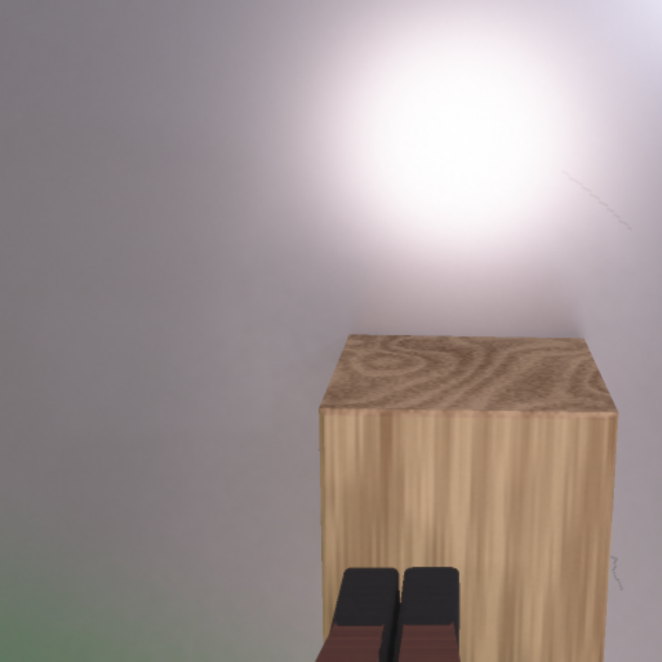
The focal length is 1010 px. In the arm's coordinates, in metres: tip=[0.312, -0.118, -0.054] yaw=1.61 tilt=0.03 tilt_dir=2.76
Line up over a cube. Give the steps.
Cube: at (476, 483)
Spot straight below the gripper: (410, 517)
Error right in the image ≈ 0.011 m
Error up in the image ≈ 0.007 m
Image right, in the arm's axes = (cos(yaw), sin(yaw)) = (cos(1.61), sin(1.61)) = (-0.039, 0.999)
Image up, in the arm's axes = (-sin(yaw), cos(yaw)) = (-0.999, -0.039)
Move = error right × image right + error up × image up = 0.011 × (-0.039, 0.999) + 0.007 × (-0.999, -0.039) = (-0.007, 0.011) m
Target = tip + move = (0.312, -0.118) + (-0.007, 0.011) = (0.305, -0.107) m
Distance to move = √((-0.007)² + 0.011²) = 0.013 m
Lined up already (within 0.02 m)? 0.013 < 0.02, so yes
